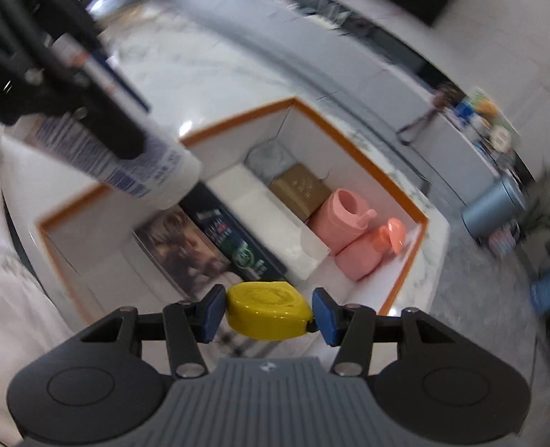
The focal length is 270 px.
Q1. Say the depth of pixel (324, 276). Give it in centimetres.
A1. I'd say 30.6 centimetres.

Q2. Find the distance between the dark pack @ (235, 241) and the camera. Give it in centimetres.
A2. About 25.8 centimetres.

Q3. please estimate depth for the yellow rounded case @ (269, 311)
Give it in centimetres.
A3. Approximately 12.3 centimetres.

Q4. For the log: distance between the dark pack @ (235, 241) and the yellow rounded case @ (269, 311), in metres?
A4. That's roughly 0.142 metres.

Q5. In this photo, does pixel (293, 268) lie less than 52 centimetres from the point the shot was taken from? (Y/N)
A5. Y

